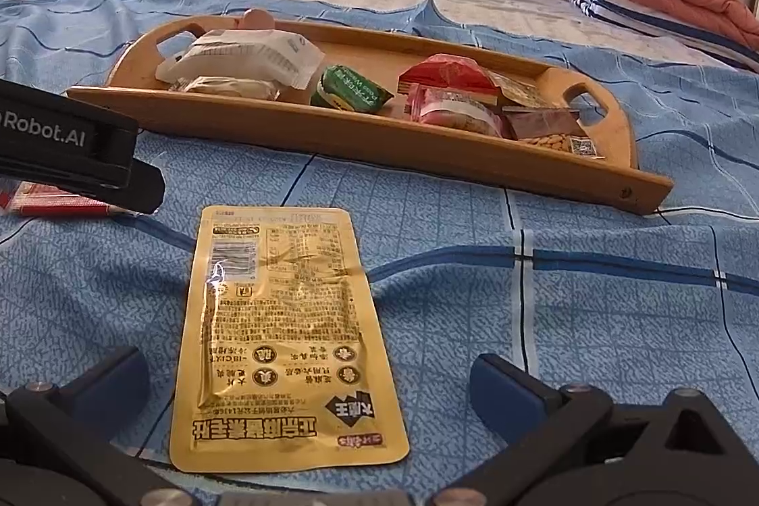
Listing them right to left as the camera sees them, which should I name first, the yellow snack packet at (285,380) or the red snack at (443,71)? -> the red snack
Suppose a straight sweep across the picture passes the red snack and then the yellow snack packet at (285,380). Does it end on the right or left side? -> left
